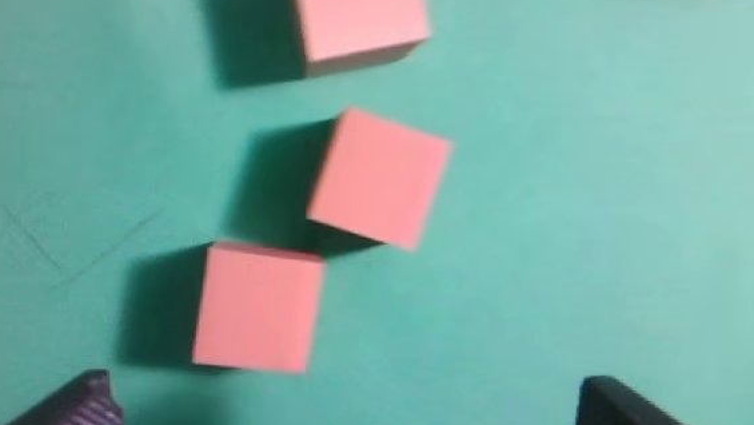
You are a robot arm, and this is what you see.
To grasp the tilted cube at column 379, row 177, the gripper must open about 0.030 meters.
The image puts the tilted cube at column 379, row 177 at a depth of 0.170 meters.
